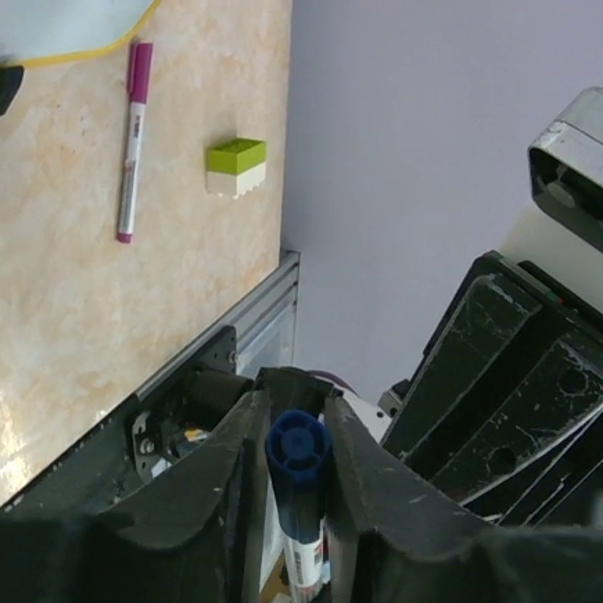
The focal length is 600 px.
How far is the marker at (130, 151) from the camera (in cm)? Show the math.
Actual span ≈ 13.9 cm
Edges: (121, 241), (142, 43)
Apparent span = √((142 - 121)² + (241 - 43)²) = 199 px
Depth = focal length × actual span / apparent span = 600 × 13.9 / 199 = 41.9 cm
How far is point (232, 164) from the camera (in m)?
0.547
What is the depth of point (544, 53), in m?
0.638
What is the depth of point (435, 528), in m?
0.074
